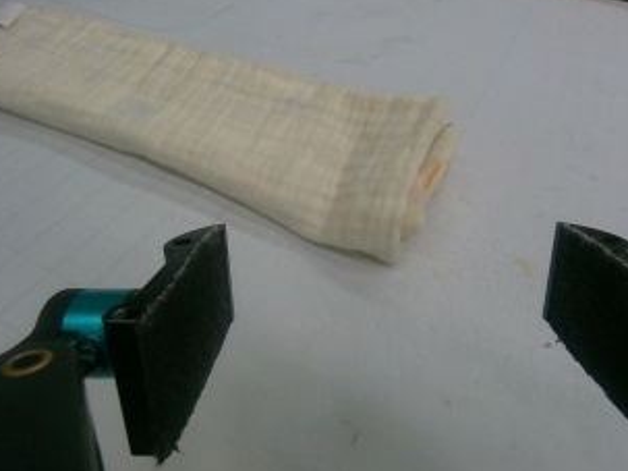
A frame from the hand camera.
the cloth near (204,121) to pixel (318,405) straight line: 141mm
camera-to-cloth near (204,121) distance: 218mm
pixel (318,405) z distance from camera: 147mm
nearer the camera, pixel (36,63) or pixel (544,295): pixel (544,295)
farther from viewpoint pixel (44,258) vs pixel (600,96): pixel (600,96)
pixel (568,84) to pixel (525,140) straight line: 74mm
more remote of pixel (568,84) and pixel (525,140): pixel (568,84)
